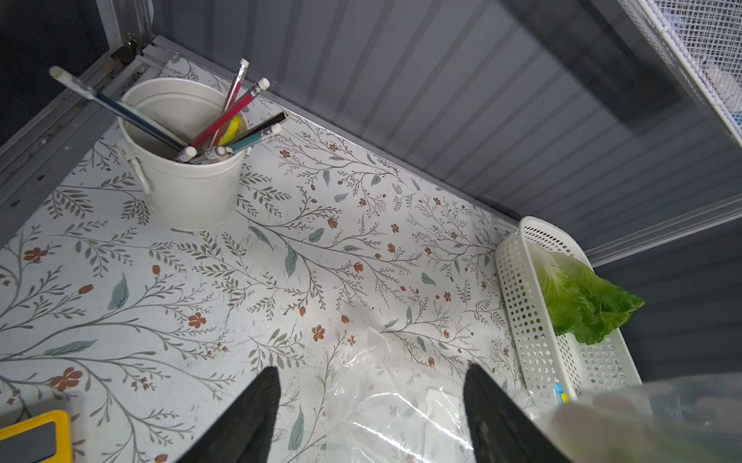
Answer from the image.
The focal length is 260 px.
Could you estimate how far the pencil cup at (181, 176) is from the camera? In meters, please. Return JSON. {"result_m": 0.217}
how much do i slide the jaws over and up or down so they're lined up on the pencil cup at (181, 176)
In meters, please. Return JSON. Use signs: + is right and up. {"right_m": -0.158, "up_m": 0.028}
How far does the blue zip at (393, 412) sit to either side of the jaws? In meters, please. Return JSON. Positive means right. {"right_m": 0.029}
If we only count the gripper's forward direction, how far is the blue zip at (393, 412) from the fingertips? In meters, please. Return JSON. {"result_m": 0.128}
